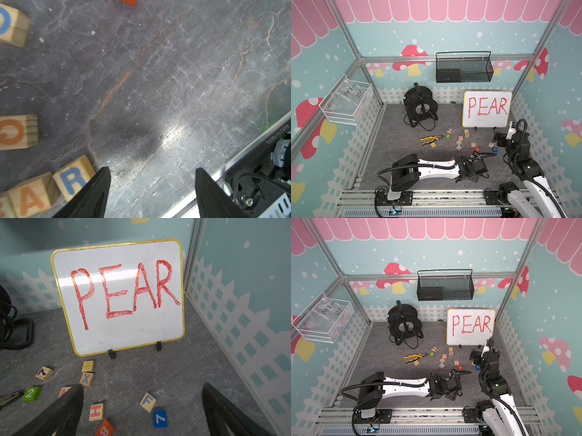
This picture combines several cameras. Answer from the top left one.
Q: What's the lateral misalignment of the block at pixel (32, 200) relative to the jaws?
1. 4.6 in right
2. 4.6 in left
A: 2
